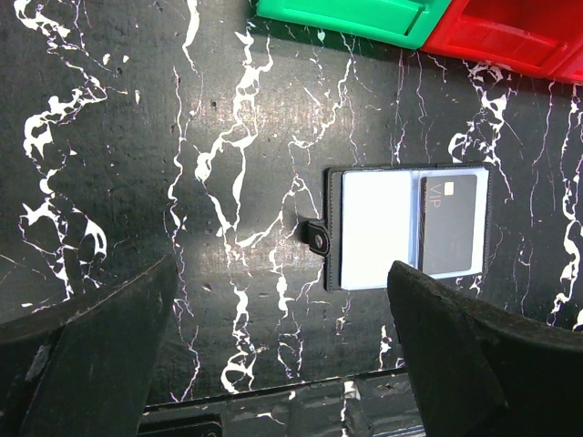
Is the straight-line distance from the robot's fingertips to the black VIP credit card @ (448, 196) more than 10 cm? Yes.
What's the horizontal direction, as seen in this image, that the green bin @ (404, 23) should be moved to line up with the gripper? Left.
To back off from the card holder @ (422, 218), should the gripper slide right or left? Left.
